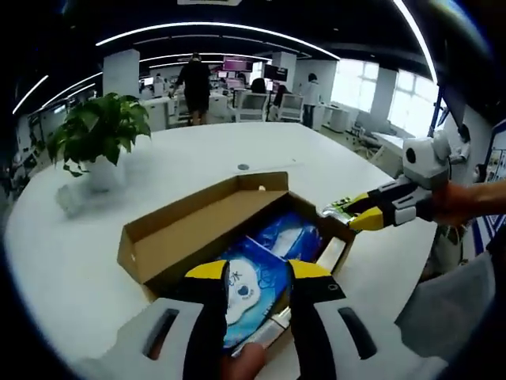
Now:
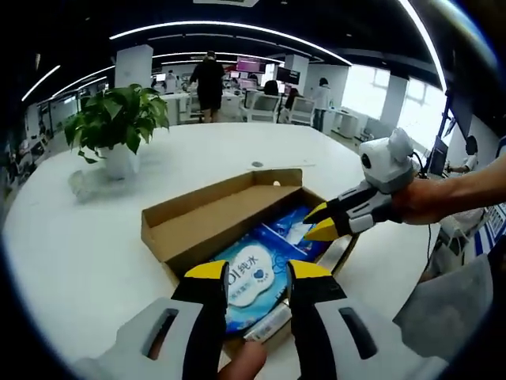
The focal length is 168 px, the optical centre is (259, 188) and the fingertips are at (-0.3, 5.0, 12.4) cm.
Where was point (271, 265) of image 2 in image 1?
[257, 280]
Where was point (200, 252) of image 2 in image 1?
[180, 270]
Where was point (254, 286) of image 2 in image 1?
[240, 304]
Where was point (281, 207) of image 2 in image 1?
[266, 215]
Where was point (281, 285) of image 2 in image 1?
[267, 301]
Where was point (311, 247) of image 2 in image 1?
[301, 257]
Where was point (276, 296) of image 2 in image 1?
[263, 313]
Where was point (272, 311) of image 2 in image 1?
[260, 328]
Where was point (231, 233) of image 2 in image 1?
[211, 249]
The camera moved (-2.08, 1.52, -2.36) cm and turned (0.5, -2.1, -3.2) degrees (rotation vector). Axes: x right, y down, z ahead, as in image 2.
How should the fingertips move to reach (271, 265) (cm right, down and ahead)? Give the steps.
Same point in image 1: (257, 280)
Lens distortion: too large to triangulate
Depth: about 23.5 cm
Right of the camera: about 1.9 cm
Down from the camera: about 11.6 cm
Offset = (right, down, depth) - fingertips = (1.9, 11.6, 23.5) - (-0.3, 5.0, 12.4) = (2.2, 6.6, 11.1) cm
Is that point where the fingertips would close? no
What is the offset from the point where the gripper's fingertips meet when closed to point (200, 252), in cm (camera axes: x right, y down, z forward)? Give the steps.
Same point in image 1: (180, 270)
Lens distortion: too large to triangulate
Depth: about 20.7 cm
Right of the camera: about -8.1 cm
Down from the camera: about 8.8 cm
Offset = (right, down, depth) - fingertips = (-8.1, 8.8, 20.7) - (-0.3, 5.0, 12.4) = (-7.8, 3.8, 8.3) cm
Is that point where the fingertips would close? no
